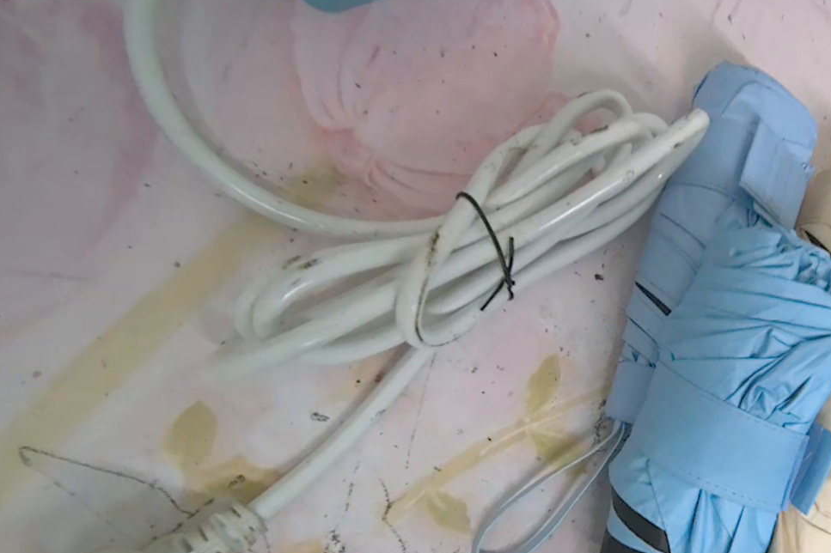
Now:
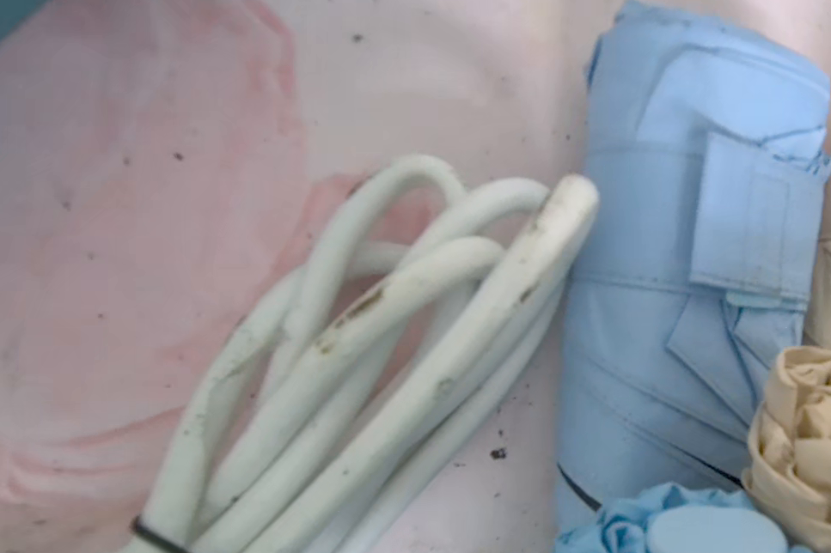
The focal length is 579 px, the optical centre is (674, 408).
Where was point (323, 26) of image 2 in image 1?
[574, 24]
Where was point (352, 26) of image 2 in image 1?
[587, 29]
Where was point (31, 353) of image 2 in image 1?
[403, 115]
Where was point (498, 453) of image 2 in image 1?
[599, 277]
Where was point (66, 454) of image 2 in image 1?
[400, 171]
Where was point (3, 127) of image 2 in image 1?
[429, 11]
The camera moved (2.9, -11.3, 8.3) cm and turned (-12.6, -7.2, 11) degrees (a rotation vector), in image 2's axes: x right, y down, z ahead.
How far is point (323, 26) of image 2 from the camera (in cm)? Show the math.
Match in image 1: (574, 24)
Lens distortion: small, but non-square pixels can throw off triangulation
Estimated depth ~ 12.3 cm
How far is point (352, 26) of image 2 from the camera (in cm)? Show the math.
Match in image 1: (587, 29)
Lens distortion: small, but non-square pixels can throw off triangulation
Estimated depth ~ 12.5 cm
